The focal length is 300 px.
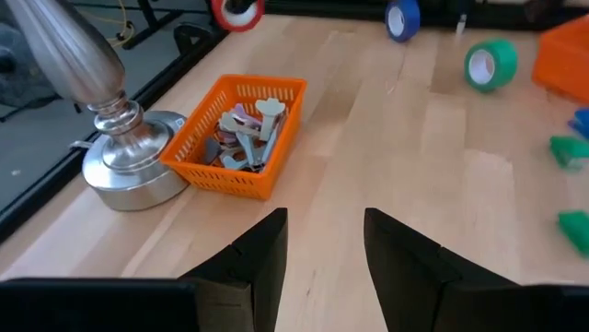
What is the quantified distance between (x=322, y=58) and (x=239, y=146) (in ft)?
0.809

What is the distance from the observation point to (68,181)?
13.90 inches

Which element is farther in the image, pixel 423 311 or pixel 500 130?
pixel 500 130

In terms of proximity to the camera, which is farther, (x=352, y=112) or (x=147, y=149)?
(x=352, y=112)

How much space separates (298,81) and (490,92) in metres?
0.263

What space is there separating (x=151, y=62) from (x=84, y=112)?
24.30 inches

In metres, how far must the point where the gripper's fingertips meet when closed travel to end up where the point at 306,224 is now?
0.184

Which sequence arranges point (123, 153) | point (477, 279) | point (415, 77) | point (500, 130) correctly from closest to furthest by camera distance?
1. point (477, 279)
2. point (123, 153)
3. point (500, 130)
4. point (415, 77)

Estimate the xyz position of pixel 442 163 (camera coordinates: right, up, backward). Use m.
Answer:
(0.159, 0.006, -0.326)

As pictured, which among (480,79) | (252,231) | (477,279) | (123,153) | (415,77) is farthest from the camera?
(415,77)

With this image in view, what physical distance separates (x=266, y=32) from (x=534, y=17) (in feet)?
1.487

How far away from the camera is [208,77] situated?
485 mm

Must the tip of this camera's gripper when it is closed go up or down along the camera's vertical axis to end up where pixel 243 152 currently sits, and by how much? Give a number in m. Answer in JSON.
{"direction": "up", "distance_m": 0.037}

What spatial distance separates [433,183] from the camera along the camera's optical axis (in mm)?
309

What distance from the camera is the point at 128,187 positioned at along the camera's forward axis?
11.71 inches

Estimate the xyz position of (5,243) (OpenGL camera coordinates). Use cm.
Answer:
(-30.0, -7.7, -30.4)

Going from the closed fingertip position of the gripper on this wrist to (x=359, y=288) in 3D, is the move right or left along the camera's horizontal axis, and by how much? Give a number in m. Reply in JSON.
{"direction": "right", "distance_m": 0.042}

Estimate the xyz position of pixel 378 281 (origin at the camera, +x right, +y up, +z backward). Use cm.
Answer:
(2.5, -3.4, -9.0)

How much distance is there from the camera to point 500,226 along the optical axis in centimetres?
27.2

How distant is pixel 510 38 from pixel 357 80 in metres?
0.277

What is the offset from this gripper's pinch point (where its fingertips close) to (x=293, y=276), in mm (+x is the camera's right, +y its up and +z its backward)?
(-14, -73, -148)

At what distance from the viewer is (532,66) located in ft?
1.405

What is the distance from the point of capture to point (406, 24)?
0.476 meters

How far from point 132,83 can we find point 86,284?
239.6cm

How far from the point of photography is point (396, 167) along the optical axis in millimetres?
327

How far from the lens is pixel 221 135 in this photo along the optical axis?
13.43 inches

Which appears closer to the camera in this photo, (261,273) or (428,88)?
(261,273)
